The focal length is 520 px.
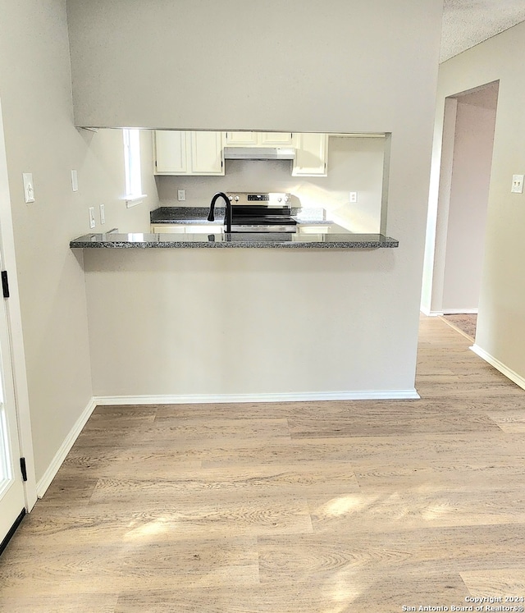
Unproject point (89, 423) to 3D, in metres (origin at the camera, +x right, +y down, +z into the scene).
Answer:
(-1.01, 0.68, 3.00)

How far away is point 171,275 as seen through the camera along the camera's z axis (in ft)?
10.2

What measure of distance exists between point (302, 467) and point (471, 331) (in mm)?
2884

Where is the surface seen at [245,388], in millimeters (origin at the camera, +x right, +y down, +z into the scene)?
(-107, 523, 3287)

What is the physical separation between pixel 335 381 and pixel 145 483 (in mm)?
1408

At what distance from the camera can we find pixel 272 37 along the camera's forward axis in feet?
9.23

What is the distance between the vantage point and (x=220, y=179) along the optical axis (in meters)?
5.45

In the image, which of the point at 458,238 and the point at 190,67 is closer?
the point at 190,67

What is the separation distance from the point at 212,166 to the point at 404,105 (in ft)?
8.41

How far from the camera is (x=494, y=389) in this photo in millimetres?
3523

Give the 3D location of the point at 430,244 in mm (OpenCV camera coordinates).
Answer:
(1696, -630, 5207)

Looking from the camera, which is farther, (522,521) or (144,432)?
(144,432)

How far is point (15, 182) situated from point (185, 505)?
5.02ft

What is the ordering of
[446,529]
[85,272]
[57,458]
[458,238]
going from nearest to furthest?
1. [446,529]
2. [57,458]
3. [85,272]
4. [458,238]

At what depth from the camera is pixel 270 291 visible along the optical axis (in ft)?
10.4

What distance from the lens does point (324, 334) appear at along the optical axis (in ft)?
10.7

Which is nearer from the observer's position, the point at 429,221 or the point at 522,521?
the point at 522,521

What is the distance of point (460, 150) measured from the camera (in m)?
4.94

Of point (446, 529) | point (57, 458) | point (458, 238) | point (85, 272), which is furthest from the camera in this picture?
point (458, 238)

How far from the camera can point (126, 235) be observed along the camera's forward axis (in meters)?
3.14

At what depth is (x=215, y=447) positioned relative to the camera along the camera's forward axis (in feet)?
9.00

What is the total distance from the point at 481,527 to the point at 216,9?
2.83m

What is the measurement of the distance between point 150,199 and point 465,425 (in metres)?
3.46
